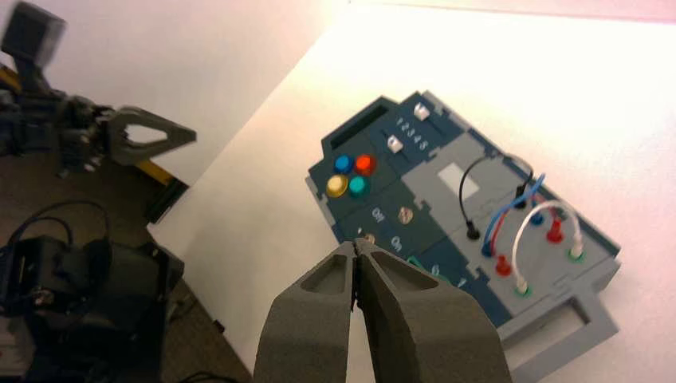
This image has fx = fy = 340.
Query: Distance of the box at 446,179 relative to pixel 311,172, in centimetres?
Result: 19.5 cm
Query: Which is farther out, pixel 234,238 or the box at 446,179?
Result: pixel 234,238
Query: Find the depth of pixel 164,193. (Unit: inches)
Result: 29.5 in
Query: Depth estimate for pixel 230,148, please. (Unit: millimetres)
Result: 775 mm
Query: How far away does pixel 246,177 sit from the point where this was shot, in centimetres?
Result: 69.7 cm
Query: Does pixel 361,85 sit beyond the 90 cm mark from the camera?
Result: no
